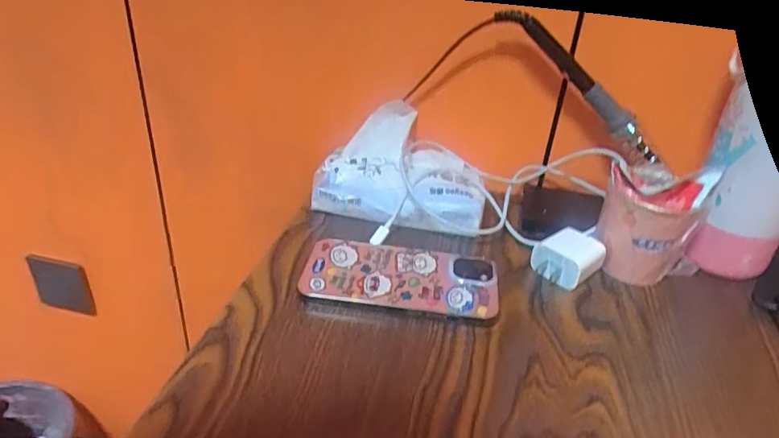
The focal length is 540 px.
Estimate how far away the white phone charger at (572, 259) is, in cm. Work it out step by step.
Opposite edges: (540, 241), (593, 273)
Physical span across the view ≈ 4.9 cm
Apparent span = √((593 − 540)² + (273 − 241)²) = 62 px
Depth = focal length × physical span / apparent span = 540 × 4.9 / 62 = 42.7 cm
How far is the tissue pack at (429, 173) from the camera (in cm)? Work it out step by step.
Opposite edges: (312, 184), (482, 184)
Physical span across the view ≈ 15.5 cm
Apparent span = 482 − 312 = 170 px
Depth = focal length × physical span / apparent span = 540 × 15.5 / 170 = 49.2 cm
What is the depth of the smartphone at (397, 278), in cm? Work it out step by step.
Opposite edges: (304, 265), (498, 291)
Physical span across the view ≈ 14.7 cm
Apparent span = √((498 − 304)² + (291 − 265)²) = 196 px
Depth = focal length × physical span / apparent span = 540 × 14.7 / 196 = 40.5 cm
